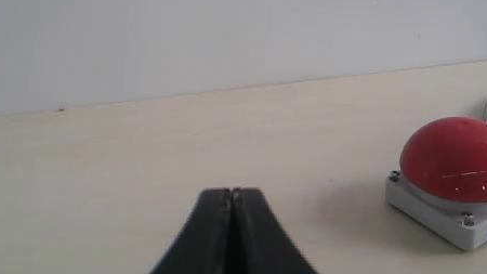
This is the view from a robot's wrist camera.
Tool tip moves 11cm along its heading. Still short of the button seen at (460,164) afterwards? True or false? true
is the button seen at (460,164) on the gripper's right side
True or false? true
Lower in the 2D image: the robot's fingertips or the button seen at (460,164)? the robot's fingertips
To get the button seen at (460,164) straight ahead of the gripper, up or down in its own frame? down
